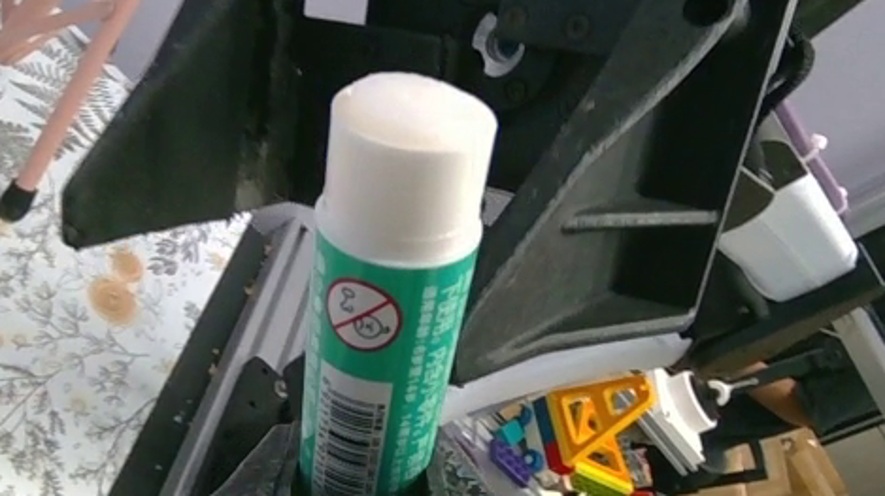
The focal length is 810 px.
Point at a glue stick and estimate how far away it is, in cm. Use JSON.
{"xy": [414, 127], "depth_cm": 8.1}
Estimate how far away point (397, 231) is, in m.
0.085
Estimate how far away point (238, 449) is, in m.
0.590
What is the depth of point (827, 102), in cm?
69.1
